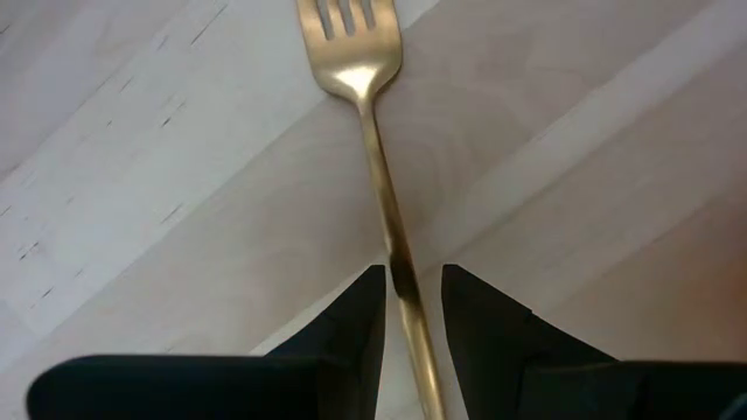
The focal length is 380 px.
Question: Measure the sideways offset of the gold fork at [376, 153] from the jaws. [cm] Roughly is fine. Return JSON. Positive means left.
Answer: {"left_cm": 1}

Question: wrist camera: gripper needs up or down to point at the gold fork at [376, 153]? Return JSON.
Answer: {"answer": "up"}

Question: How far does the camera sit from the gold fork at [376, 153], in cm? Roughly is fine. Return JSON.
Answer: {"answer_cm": 11}

